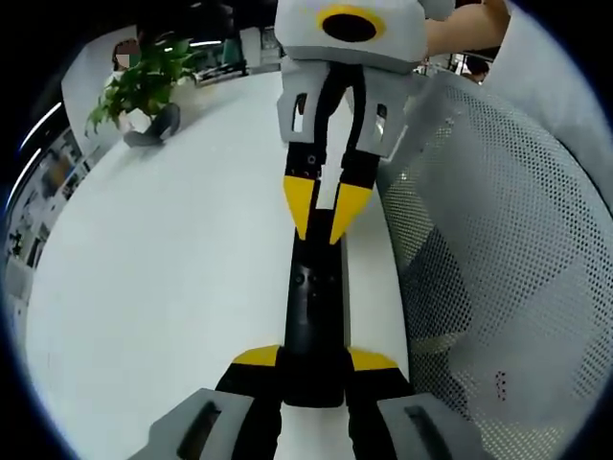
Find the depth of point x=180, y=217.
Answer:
About 19.5 cm
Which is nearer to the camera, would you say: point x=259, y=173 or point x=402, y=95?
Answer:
Point x=402, y=95
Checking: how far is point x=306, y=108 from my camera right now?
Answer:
About 9.8 cm
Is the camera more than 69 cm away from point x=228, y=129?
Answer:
No
